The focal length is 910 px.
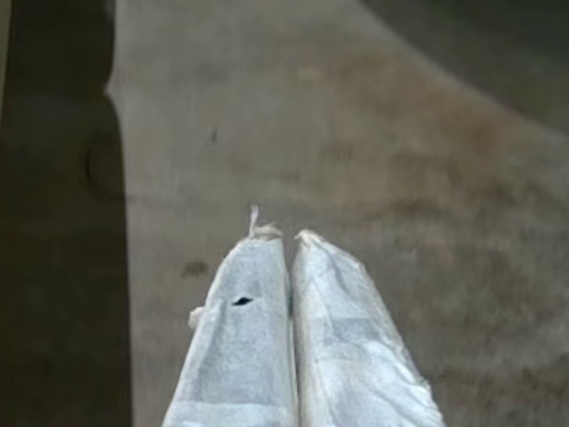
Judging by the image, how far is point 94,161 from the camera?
38.95 inches

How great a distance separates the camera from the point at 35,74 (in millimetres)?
1061

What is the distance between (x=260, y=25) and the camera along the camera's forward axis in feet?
3.942

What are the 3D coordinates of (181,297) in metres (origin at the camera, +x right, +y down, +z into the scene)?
(-0.104, 0.086, 0.893)

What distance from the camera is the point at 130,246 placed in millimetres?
924

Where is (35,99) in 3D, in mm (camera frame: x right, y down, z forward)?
(-288, -129, 1034)

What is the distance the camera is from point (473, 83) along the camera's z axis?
120.5 centimetres

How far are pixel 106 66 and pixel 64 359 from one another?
414 millimetres

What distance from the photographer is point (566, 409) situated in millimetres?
899

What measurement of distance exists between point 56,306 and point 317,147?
1.230 feet

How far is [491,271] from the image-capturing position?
999mm

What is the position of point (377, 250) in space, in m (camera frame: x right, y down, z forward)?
(0.095, 0.042, 0.970)

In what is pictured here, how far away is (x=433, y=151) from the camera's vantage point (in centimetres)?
110.8

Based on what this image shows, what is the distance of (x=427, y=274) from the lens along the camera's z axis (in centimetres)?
97.8
